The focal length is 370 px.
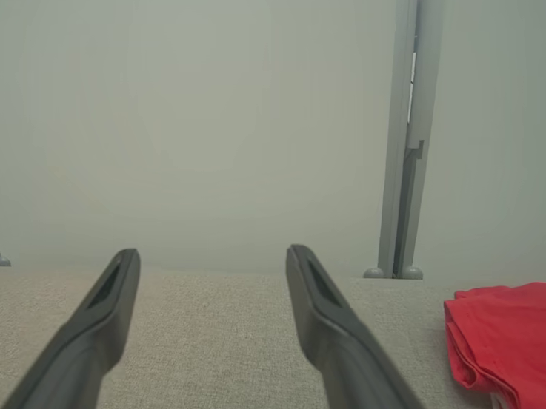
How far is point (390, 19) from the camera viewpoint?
676 millimetres

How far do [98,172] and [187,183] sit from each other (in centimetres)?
21.0

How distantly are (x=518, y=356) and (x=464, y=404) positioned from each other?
55 mm

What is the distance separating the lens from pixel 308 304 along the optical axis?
0.087 metres

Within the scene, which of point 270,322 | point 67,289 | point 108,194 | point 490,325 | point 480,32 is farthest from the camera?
point 108,194

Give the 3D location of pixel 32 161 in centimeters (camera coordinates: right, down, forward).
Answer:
(-56.7, -10.5, 78.8)

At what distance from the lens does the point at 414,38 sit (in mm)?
688

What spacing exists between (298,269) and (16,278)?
577 mm

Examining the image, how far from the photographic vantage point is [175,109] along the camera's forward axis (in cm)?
73.4

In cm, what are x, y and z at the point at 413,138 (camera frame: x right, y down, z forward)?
(25.5, -12.0, 73.7)

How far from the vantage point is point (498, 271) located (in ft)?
2.603

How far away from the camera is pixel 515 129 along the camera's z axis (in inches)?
28.03

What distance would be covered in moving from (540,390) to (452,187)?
0.535 meters

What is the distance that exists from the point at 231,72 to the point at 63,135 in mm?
403

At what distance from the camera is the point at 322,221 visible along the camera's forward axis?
786 mm

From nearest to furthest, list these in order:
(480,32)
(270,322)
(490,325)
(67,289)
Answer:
(490,325)
(270,322)
(67,289)
(480,32)

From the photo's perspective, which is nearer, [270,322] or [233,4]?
[270,322]

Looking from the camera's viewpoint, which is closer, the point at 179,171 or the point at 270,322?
the point at 270,322

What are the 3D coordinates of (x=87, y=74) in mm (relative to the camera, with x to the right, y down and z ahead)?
(-384, -274, 721)

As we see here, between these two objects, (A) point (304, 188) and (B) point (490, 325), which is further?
(A) point (304, 188)

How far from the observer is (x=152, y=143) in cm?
75.8

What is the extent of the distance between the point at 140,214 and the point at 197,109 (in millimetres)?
274

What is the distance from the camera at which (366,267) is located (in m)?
0.811
